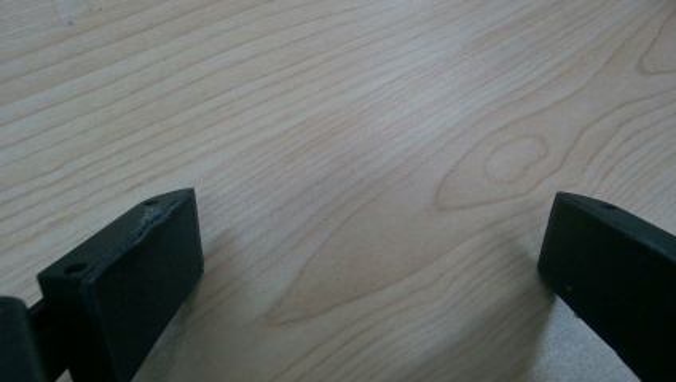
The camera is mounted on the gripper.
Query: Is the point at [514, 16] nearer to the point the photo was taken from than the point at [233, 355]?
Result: No
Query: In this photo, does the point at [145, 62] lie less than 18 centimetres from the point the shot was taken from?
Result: Yes
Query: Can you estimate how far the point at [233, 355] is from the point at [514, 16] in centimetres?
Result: They're about 15.7 centimetres apart.
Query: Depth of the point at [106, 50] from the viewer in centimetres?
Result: Its depth is about 13.0 centimetres.
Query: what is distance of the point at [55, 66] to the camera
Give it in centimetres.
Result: Its depth is about 12.7 centimetres.
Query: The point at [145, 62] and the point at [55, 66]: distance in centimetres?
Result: I'd say 3.3 centimetres.
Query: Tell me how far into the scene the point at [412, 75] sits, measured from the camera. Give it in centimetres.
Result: Around 12.5 centimetres.
